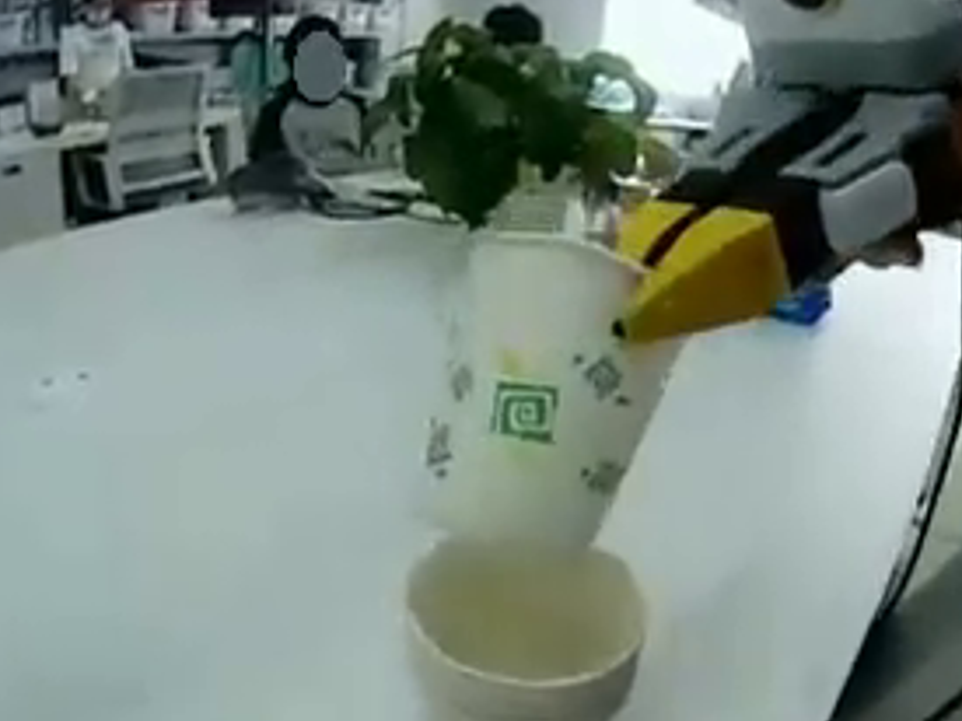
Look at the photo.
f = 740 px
When handing tools across in bottom-to-top image order, which of the plant or the paper cup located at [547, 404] passes over first? Return JSON.
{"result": "the paper cup"}
With equal real widths, which would appear narrower in the image: the paper cup or the plant? Return JSON.
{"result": "the plant"}
If the paper cup and the plant were towed in a line straight toward the camera, would the paper cup be in front? Return JSON.
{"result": "yes"}
